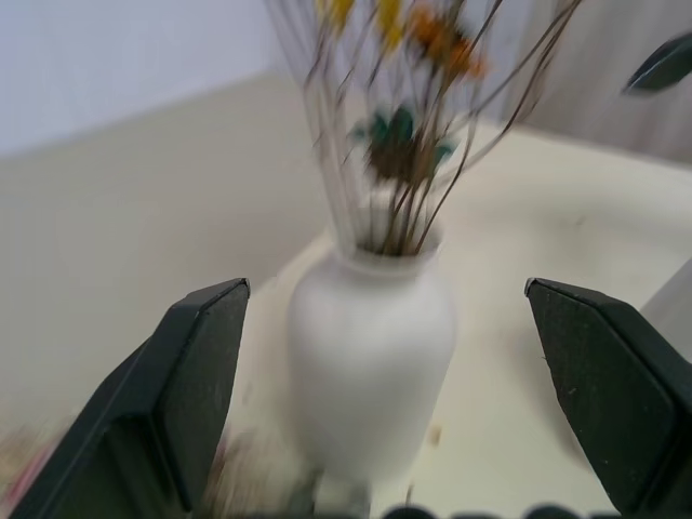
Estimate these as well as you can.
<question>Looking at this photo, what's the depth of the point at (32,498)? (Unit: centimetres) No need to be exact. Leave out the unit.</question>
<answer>5</answer>
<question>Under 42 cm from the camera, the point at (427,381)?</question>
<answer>yes</answer>
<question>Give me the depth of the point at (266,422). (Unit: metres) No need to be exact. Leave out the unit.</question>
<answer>0.25</answer>
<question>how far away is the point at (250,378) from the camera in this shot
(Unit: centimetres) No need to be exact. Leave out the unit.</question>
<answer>28</answer>
